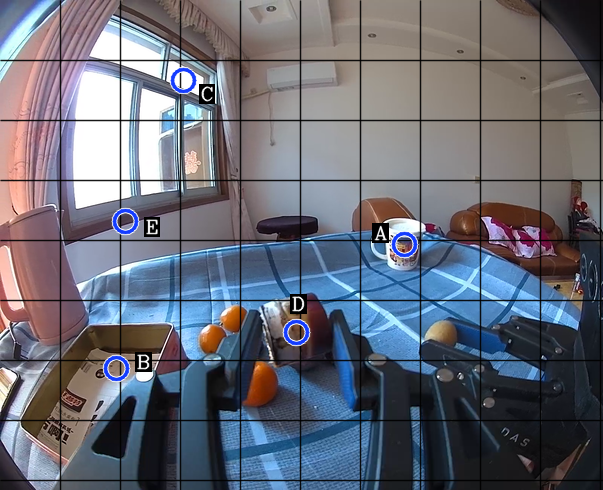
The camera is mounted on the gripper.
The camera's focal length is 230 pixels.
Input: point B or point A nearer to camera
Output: Point B
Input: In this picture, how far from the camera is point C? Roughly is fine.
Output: About 153 centimeters
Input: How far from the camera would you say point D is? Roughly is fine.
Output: About 10 centimeters
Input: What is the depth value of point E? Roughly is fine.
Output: About 108 centimeters
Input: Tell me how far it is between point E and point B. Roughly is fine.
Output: About 122 centimeters
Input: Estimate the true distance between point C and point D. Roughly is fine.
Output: About 249 centimeters
